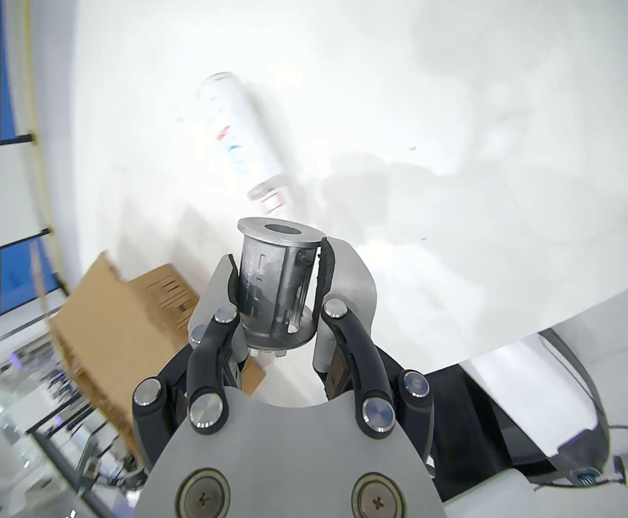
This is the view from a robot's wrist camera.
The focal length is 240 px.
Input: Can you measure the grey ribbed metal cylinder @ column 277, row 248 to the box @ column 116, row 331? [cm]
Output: 22.7 centimetres
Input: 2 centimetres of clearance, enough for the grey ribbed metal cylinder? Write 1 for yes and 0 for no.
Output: 0
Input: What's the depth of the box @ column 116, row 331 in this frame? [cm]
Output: 22.8 centimetres
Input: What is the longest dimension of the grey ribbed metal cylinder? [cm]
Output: 6.5 centimetres
